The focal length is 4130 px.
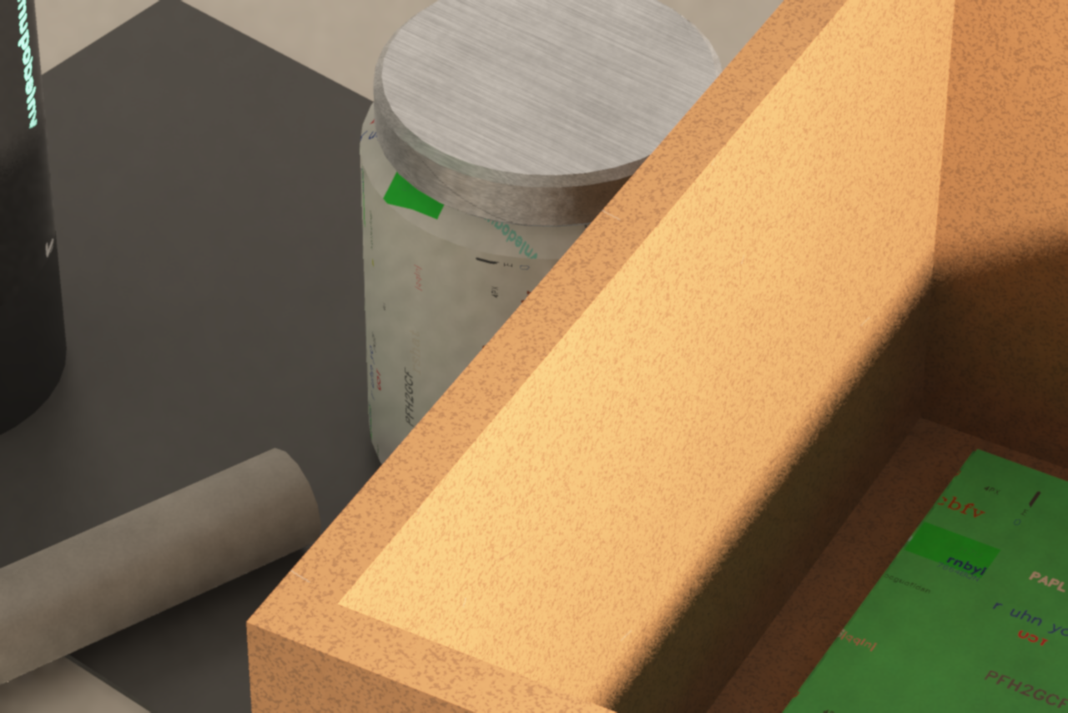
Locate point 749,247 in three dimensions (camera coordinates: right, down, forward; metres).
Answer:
(0.046, -0.023, 0.884)

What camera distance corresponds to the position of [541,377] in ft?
2.626

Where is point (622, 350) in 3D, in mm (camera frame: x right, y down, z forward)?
(18, -1, 835)

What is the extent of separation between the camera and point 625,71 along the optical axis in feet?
3.168

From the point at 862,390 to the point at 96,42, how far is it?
0.286 m

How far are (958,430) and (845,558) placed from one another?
2.21 inches

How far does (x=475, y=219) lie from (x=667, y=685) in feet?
0.378

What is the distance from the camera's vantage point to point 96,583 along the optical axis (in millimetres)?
965

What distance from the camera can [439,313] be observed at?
0.965 meters

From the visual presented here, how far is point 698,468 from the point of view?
2.952 ft

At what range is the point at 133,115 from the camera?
1.139 meters

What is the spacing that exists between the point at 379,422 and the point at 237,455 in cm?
4.2

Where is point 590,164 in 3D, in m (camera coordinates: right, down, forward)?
(0.013, -0.043, 0.938)

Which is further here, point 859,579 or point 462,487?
point 859,579

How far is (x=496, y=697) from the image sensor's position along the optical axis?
0.728m

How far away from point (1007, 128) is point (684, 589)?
141 mm

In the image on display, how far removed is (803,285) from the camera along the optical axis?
3.032 ft

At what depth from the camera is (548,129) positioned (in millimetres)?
948

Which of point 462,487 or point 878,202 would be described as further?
point 878,202

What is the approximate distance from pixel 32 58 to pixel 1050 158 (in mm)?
244
